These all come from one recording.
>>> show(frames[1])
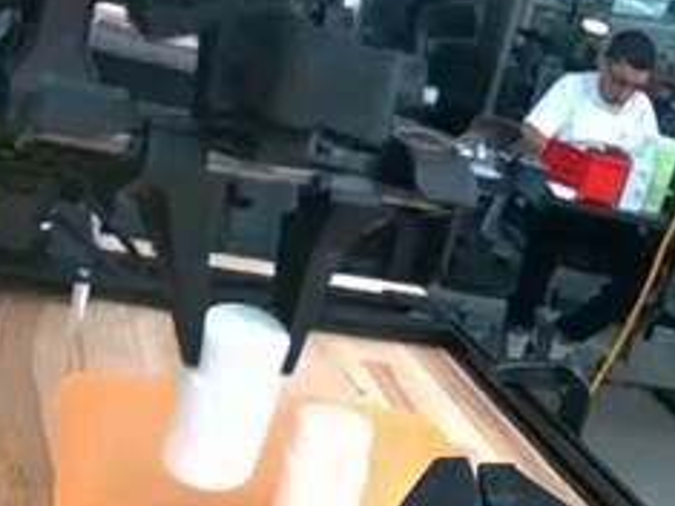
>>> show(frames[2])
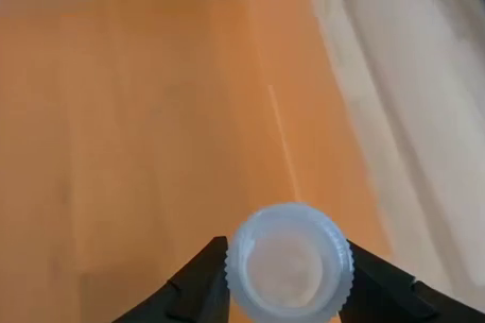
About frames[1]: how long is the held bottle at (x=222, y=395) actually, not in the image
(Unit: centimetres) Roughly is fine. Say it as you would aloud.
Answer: seven centimetres
